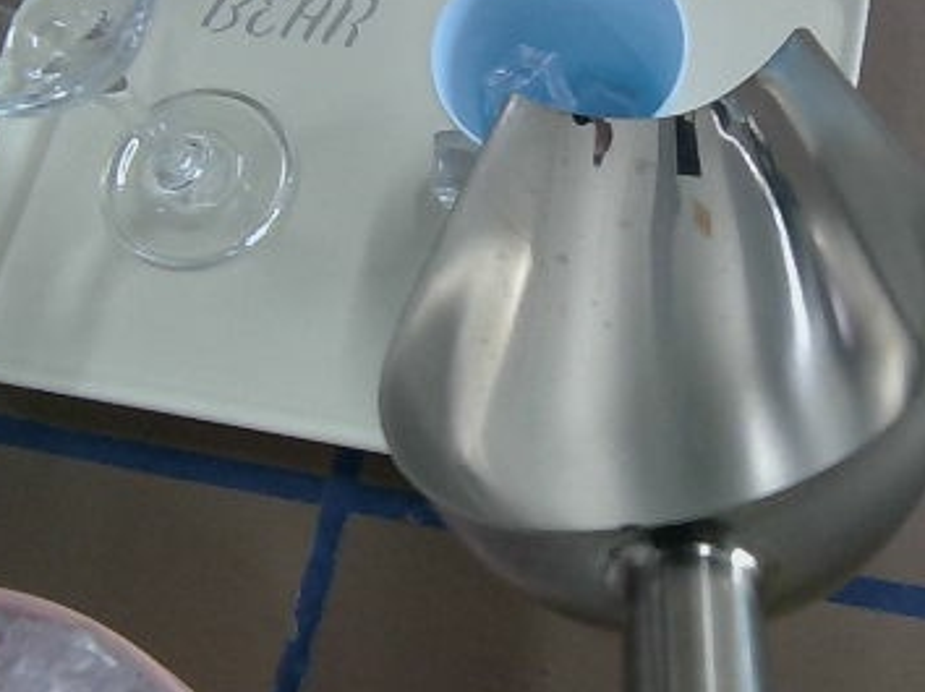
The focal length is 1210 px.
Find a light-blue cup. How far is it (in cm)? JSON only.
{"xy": [568, 22], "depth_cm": 39.1}
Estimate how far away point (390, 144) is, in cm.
44.7
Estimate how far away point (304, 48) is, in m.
0.464
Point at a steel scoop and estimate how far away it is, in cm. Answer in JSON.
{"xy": [672, 387], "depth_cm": 15.6}
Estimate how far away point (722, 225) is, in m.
0.171
